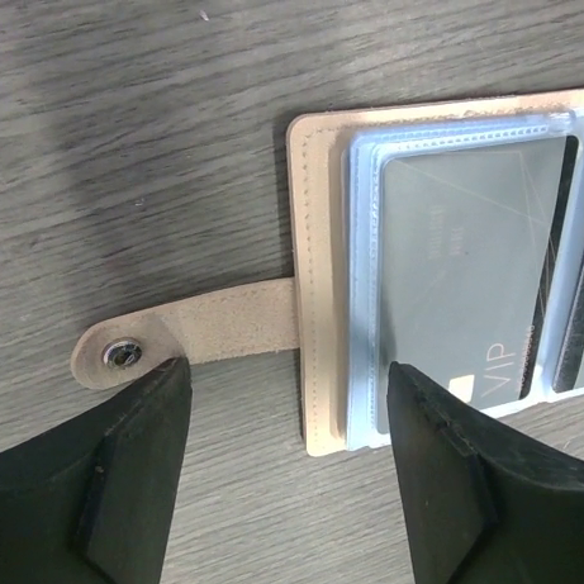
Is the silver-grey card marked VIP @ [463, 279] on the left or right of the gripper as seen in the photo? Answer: Right
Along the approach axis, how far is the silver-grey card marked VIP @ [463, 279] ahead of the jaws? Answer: 2.0 centimeters
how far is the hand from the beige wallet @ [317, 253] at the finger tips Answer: 3.4 centimeters
